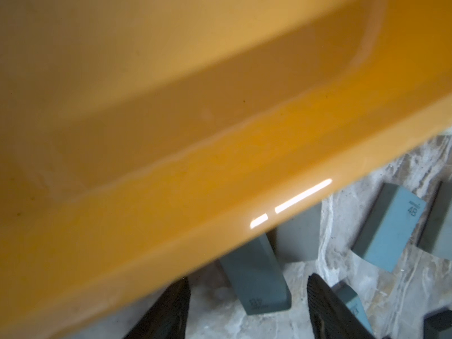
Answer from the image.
the blue-grey eraser at [397, 208] measured width	26mm.
the grey eraser at [296, 233] camera range	95mm.
